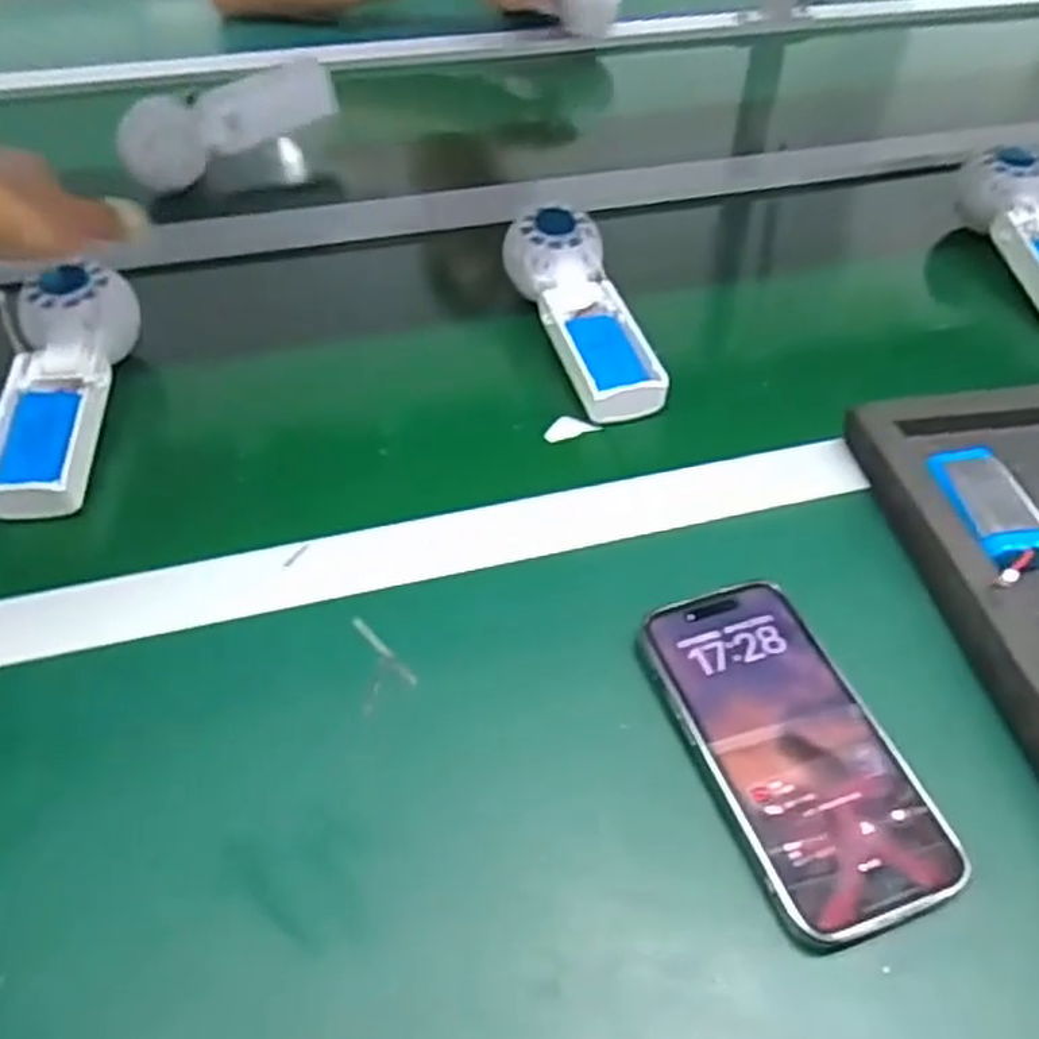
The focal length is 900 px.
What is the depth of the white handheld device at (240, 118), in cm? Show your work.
Edges: (121, 161), (338, 105)
Actual span parallel to the image plane: about 18.2 cm
Span in the image = sqrt((338 - 121)^2 + (161 - 105)^2) = 224 px
Distance = focal length * actual span / span in the image = 900 * 18.2 / 224 = 73.1 cm
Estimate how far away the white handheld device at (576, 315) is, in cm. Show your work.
Edges: (532, 208), (633, 421)
Actual span parallel to the image plane: about 14.6 cm
Span in the image = sqrt((633 - 532)^2 + (421 - 208)^2) = 236 px
Distance = focal length * actual span / span in the image = 900 * 14.6 / 236 = 55.7 cm
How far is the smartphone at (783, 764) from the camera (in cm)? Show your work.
Edges: (715, 591), (894, 926)
Actual span parallel to the image plane: about 15.5 cm
Span in the image = sqrt((894 - 715)^2 + (926 - 591)^2) = 380 px
Distance = focal length * actual span / span in the image = 900 * 15.5 / 380 = 36.7 cm
